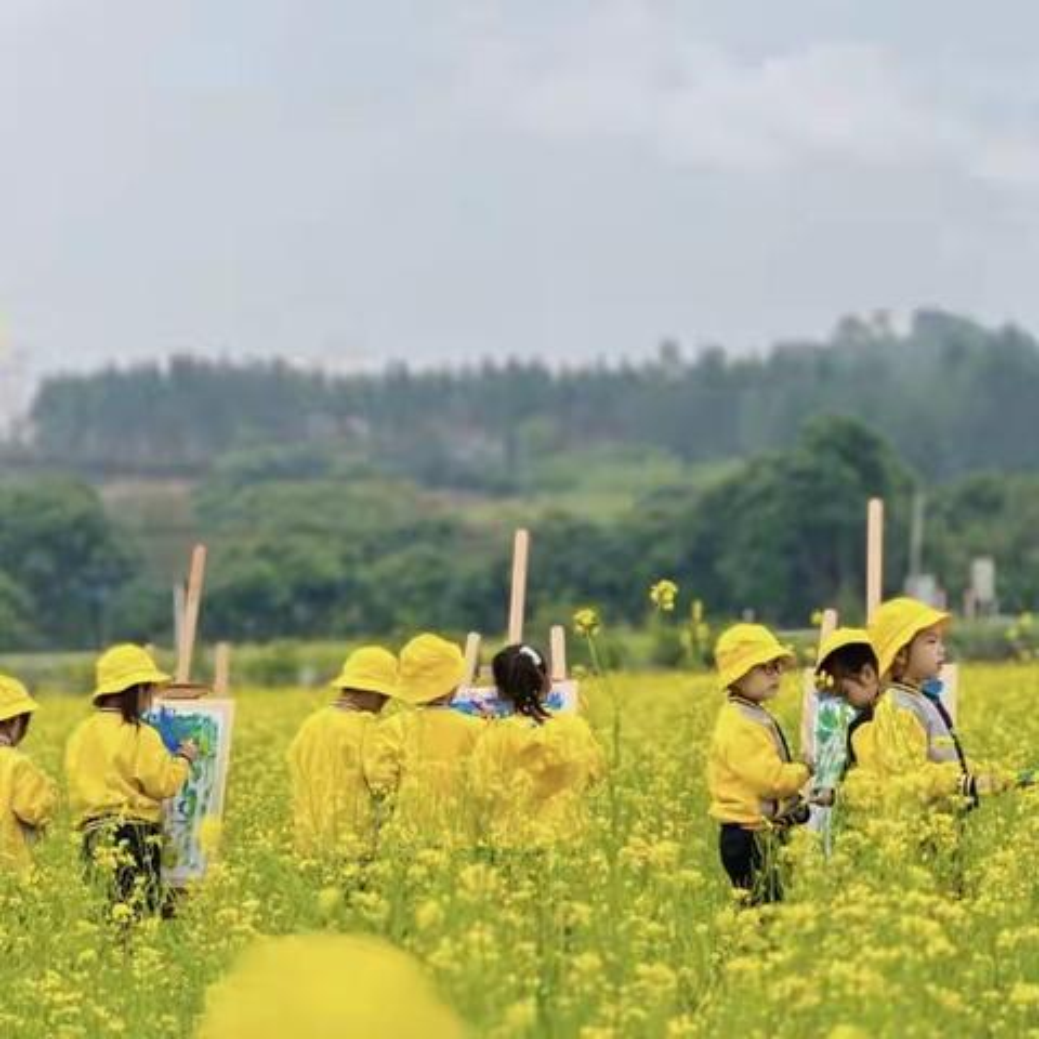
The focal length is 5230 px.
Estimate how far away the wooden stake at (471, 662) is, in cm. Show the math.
Opposite edges: (475, 631), (466, 686)
Actual size: about 24.3 cm
Apparent size = sqrt((475 - 466)^2 + (686 - 631)^2) = 56 px
Depth = focal length * actual size / apparent size = 5230 * 24.3 / 56 = 2269.4 cm
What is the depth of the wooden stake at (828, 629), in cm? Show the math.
Opposite edges: (826, 608), (822, 644)
Actual size: about 14.6 cm
Apparent size = sqrt((826 - 822)^2 + (644 - 608)^2) = 36 px
Depth = focal length * actual size / apparent size = 5230 * 14.6 / 36 = 2121.1 cm
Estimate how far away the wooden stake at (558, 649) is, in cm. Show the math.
Opposite edges: (556, 624), (559, 681)
Actual size: about 24.9 cm
Apparent size = sqrt((559 - 556)^2 + (681 - 624)^2) = 57 px
Depth = focal length * actual size / apparent size = 5230 * 24.9 / 57 = 2284.7 cm
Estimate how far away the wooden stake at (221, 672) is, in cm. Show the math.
Opposite edges: (223, 642), (220, 695)
Actual size: about 23.7 cm
Apparent size = sqrt((223 - 220)^2 + (695 - 642)^2) = 53 px
Depth = focal length * actual size / apparent size = 5230 * 23.7 / 53 = 2338.7 cm
